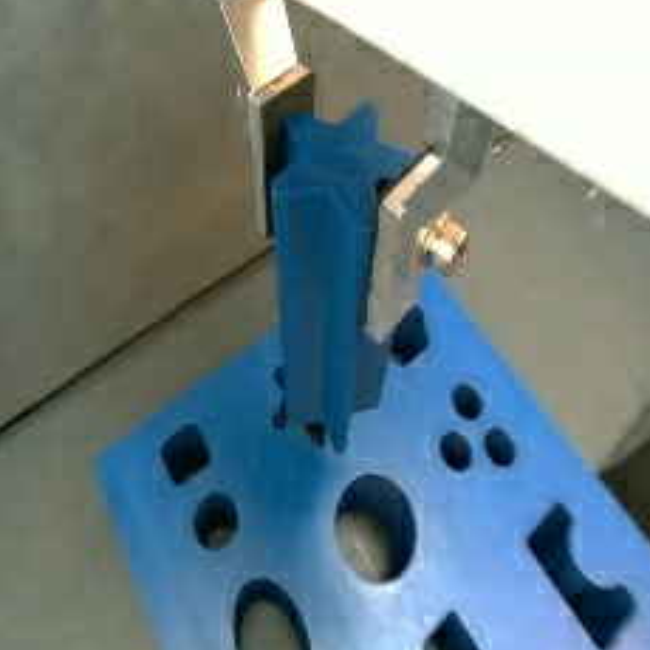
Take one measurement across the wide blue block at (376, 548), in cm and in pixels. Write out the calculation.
Real span ≈ 24.8 cm
Edge pixels: (150, 629), (592, 471)
Apparent span = √((592 - 150)² + (629 - 471)²) = 469 px
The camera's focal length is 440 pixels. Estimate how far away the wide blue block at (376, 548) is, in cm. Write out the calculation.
Depth = focal length · real span / apparent span = 440 · 24.8 / 469 = 23.3 cm
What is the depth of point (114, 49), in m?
0.290
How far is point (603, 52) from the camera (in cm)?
6.3
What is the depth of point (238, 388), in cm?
26.3
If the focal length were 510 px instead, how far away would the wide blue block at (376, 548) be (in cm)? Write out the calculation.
Depth = focal length · real span / apparent span = 510 · 24.8 / 469 = 27.0 cm
